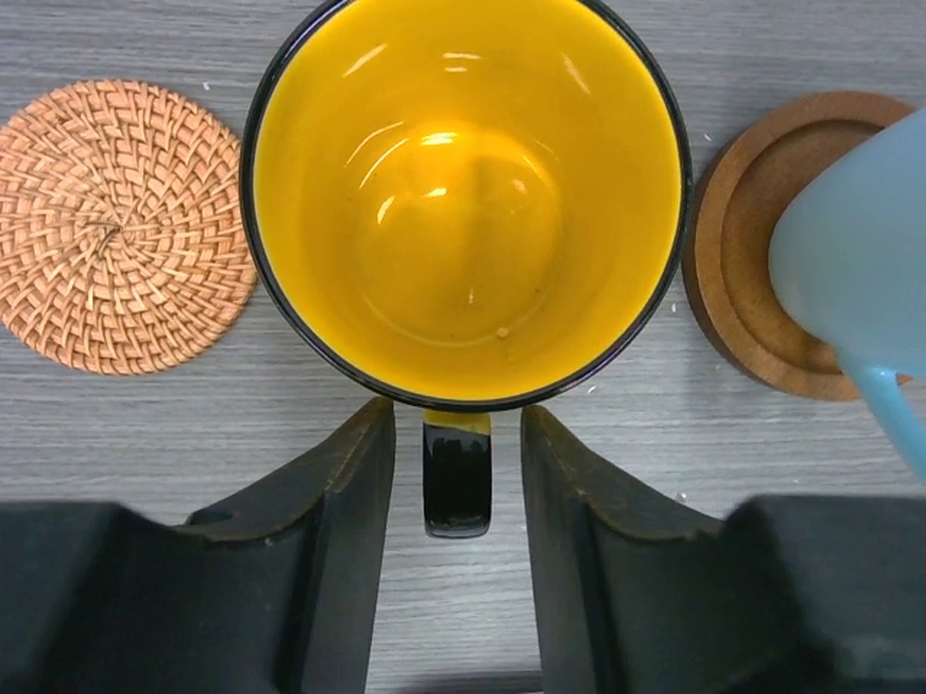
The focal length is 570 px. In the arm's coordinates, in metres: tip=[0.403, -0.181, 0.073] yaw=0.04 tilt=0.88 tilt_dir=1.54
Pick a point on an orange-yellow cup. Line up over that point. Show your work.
Orange-yellow cup: at (468, 169)
Going straight down, the gripper lands at: (454, 413)
Offset right in the picture ≈ 0.002 m
Offset up in the picture ≈ 0.060 m
Picture right, in the arm's axes = (cos(yaw), sin(yaw)) = (cos(0.04), sin(0.04)) = (0.999, 0.040)
Picture up, in the arm's axes = (-sin(yaw), cos(yaw)) = (-0.040, 0.999)
Move = offset right × picture right + offset up × picture up = 0.002 × (0.999, 0.040) + 0.060 × (-0.040, 0.999) = (0.000, 0.060) m
Goal = tip + move = (0.403, -0.181) + (0.000, 0.060) = (0.403, -0.121) m
Length of the move = √(0.000² + 0.060²) = 0.060 m
Lined up before the move (within 0.02 m)? 0.060 ≥ 0.02, so no
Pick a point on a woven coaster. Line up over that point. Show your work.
Woven coaster: at (126, 268)
Going straight down, the gripper lands at: (454, 413)
Offset right in the picture ≈ -0.107 m
Offset up in the picture ≈ 0.043 m
Picture right, in the arm's axes = (cos(yaw), sin(yaw)) = (cos(0.04), sin(0.04)) = (0.999, 0.040)
Picture up, in the arm's axes = (-sin(yaw), cos(yaw)) = (-0.040, 0.999)
Move = offset right × picture right + offset up × picture up = -0.107 × (0.999, 0.040) + 0.043 × (-0.040, 0.999) = (-0.109, 0.039) m
Goal = tip + move = (0.403, -0.181) + (-0.109, 0.039) = (0.294, -0.142) m
Length of the move = √((-0.109)² + 0.039²) = 0.116 m
Lined up before the move (within 0.02 m)? 0.116 ≥ 0.02, so no
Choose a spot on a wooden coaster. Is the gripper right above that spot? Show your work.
Wooden coaster: at (786, 151)
Going straight down, the gripper lands at: (454, 413)
Offset right in the picture ≈ 0.120 m
Offset up in the picture ≈ 0.088 m
Picture right, in the arm's axes = (cos(yaw), sin(yaw)) = (cos(0.04), sin(0.04)) = (0.999, 0.040)
Picture up, in the arm's axes = (-sin(yaw), cos(yaw)) = (-0.040, 0.999)
Move = offset right × picture right + offset up × picture up = 0.120 × (0.999, 0.040) + 0.088 × (-0.040, 0.999) = (0.116, 0.093) m
Goal = tip + move = (0.403, -0.181) + (0.116, 0.093) = (0.519, -0.088) m
Length of the move = √(0.116² + 0.093²) = 0.149 m
Lined up (within 0.02 m)? 0.149 ≥ 0.02, so no
